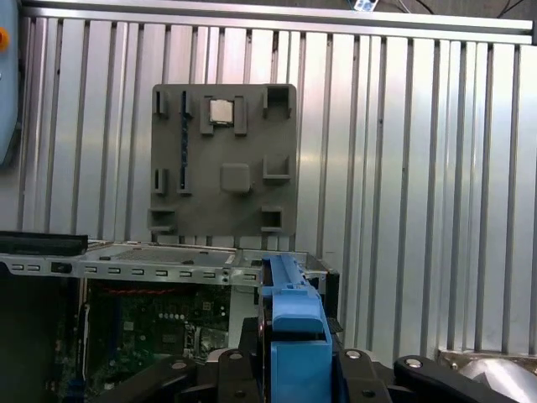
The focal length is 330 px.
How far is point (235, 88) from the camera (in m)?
0.477
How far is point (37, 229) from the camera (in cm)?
48.1
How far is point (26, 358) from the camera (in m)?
0.400
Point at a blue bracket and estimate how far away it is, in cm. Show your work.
Location: (300, 360)
Opposite edges: (272, 331), (328, 326)
Apparent span = √((328 - 272)² + (331 - 326)²) = 56 px
Actual span ≈ 2.1 cm
Depth = focal length × actual span / apparent span = 330 × 2.1 / 56 = 12.4 cm
